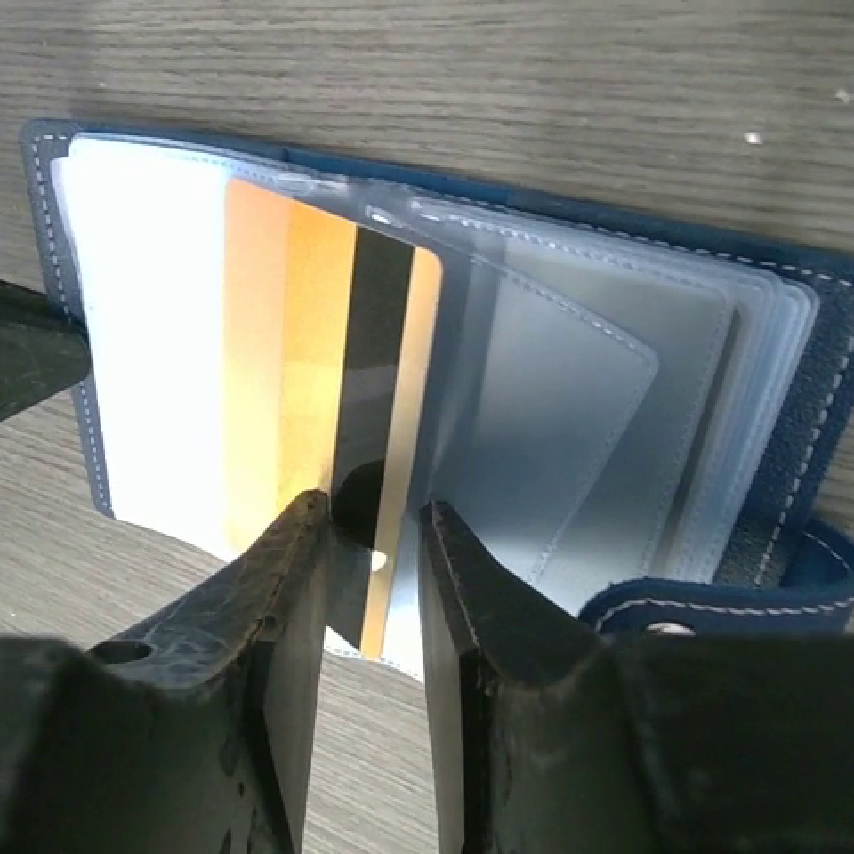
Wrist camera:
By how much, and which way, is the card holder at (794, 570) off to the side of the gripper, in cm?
Right 7.0 cm.

